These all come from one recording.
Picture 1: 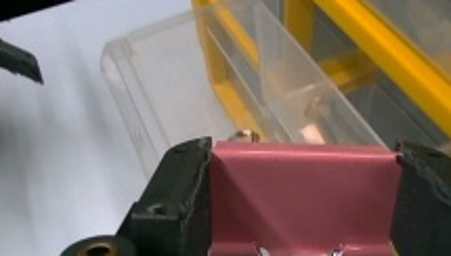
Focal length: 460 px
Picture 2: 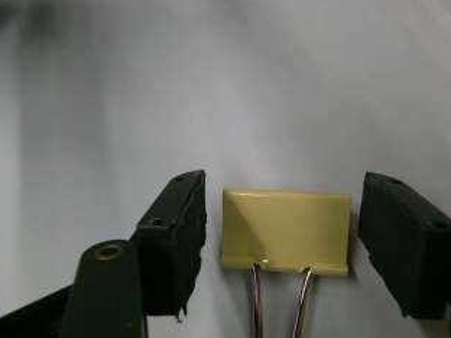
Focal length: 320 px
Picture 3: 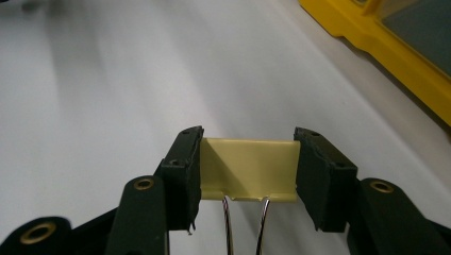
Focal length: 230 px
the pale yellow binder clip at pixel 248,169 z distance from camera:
3.4 in
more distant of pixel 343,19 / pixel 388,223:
Pixel 343,19
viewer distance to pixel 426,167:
5.6 in
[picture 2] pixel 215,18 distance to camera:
6.5 in
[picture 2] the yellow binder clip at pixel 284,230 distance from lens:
3.6 in
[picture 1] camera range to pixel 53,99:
18.7 in
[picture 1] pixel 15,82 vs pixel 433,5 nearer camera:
Pixel 433,5
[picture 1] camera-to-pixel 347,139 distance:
7.2 in
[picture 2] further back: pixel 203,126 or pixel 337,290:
Pixel 203,126
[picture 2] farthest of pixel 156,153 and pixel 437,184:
Pixel 156,153
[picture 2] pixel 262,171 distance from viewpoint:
5.0 in
